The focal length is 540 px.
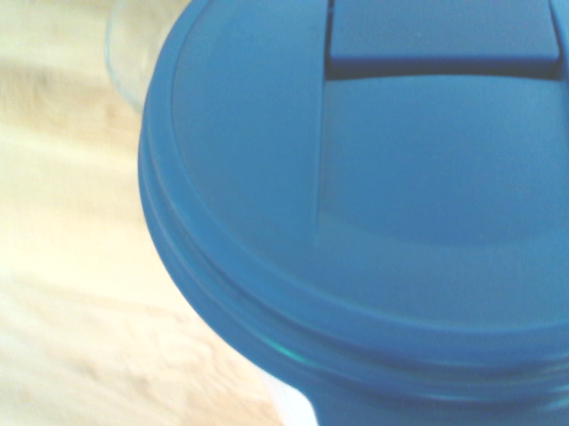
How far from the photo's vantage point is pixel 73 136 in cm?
41.7

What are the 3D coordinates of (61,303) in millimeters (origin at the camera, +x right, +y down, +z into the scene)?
(-164, 70, 398)

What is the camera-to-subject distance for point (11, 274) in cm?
40.4

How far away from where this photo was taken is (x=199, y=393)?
14.86 inches

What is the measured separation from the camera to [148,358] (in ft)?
1.256

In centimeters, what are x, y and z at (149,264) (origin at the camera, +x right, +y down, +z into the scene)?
(-10.0, 4.1, 39.8)

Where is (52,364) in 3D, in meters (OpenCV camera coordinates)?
(-0.167, 0.113, 0.391)

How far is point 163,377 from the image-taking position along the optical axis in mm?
380

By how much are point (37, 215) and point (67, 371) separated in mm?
117

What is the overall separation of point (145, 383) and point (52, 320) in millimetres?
84

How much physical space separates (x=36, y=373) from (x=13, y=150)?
16.8 cm

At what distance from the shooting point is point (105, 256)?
0.401m

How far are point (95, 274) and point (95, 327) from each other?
0.126 ft

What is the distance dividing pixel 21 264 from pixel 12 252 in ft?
0.041

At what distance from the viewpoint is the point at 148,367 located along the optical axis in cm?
38.2

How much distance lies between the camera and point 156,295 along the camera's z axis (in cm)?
39.2

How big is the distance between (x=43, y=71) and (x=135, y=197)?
12.7 cm

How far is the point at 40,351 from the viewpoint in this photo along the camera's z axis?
0.394 m
